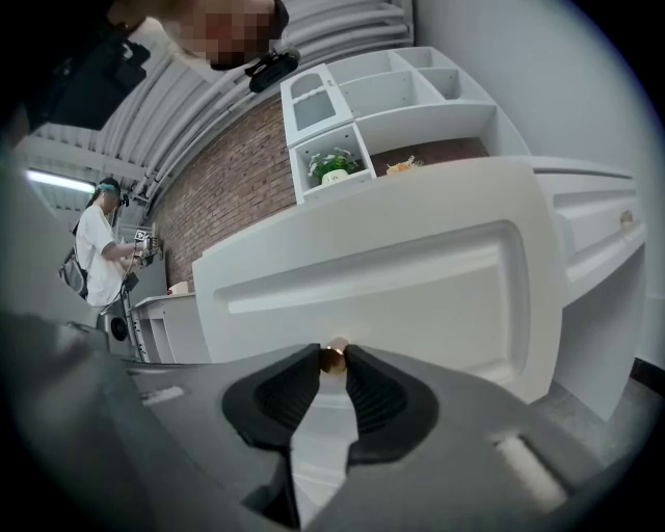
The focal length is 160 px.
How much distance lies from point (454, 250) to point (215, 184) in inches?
69.65

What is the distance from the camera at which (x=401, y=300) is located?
0.346 ft

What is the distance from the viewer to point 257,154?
3.357 ft

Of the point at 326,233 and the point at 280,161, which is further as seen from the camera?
the point at 280,161

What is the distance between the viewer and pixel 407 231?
10.2 centimetres

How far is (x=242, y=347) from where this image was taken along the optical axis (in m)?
0.142

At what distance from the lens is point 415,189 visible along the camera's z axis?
100 millimetres

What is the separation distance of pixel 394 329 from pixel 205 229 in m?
1.673

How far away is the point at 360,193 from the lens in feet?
0.361

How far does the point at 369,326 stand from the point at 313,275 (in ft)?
0.188

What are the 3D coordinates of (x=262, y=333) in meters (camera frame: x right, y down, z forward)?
(-0.067, 0.062, 0.133)

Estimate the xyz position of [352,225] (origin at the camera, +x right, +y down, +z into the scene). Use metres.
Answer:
(0.014, -0.030, 0.111)

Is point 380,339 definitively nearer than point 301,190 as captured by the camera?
Yes

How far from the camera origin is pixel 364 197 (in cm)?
10.9

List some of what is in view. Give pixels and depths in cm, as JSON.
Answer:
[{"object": "panelled drawer", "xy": [405, 280], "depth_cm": 10.6}, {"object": "brass knob", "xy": [334, 356], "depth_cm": 10.1}]

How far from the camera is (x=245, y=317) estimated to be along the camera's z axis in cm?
13.9

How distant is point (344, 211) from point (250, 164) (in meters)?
1.378

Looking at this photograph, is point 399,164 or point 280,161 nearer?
point 399,164
